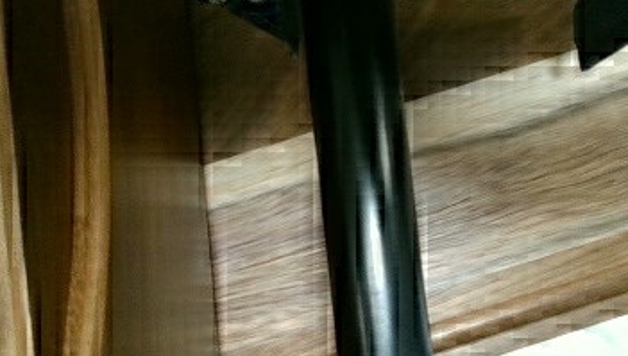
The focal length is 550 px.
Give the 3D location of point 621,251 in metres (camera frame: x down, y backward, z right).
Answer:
(0.025, -0.188, 0.105)

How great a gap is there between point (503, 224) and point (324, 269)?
0.207ft

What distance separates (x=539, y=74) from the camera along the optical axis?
186 millimetres

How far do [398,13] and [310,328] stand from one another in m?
0.112

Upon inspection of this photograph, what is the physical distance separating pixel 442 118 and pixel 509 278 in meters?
0.059

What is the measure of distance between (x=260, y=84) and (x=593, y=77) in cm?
11.3

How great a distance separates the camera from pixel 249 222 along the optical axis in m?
0.190

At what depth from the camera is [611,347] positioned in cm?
19.9

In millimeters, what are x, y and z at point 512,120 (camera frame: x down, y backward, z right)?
(-20, -186, 68)

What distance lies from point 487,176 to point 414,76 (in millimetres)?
42

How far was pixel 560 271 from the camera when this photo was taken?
7.42 inches

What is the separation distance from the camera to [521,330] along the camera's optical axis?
0.190m

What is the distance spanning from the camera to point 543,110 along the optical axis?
0.186m

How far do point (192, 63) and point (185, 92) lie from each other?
1.3cm

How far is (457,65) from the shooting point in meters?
0.186

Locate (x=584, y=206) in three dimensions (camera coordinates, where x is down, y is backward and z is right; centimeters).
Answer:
(1.0, -18.7, 9.2)

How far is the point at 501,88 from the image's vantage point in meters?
0.186

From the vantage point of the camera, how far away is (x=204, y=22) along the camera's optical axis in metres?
0.189
